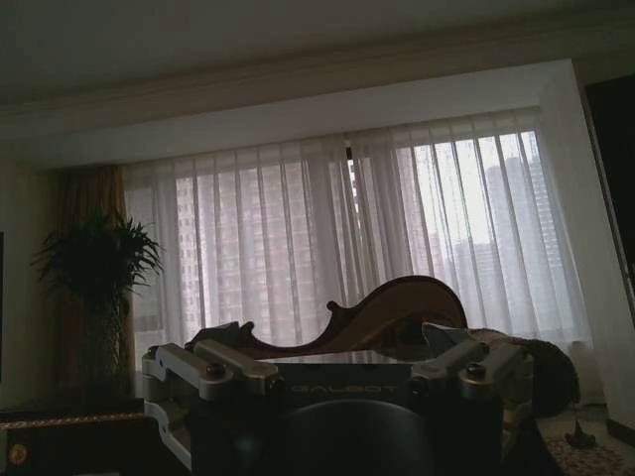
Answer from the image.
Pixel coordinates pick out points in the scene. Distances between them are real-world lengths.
[INFO] point-to-point distance the point at x=477, y=132–the point at x=187, y=199: 2.46 m.
[INFO] farther one between the point at x=101, y=131 and the point at x=187, y=199: The point at x=187, y=199.
[INFO] the point at x=338, y=255 z-depth: 3.09 m.
[INFO] the point at x=132, y=241 z distance from camera: 2.52 m.
[INFO] the point at x=605, y=412 depth from viewpoint: 2.66 m.
[INFO] est. distance the point at x=605, y=412 to the point at x=400, y=61: 2.74 m.
[INFO] excess range of the point at x=477, y=132 relative to the point at x=400, y=61: 0.80 m.
[INFO] the point at x=132, y=241 distance from the point at x=101, y=131: 0.75 m.
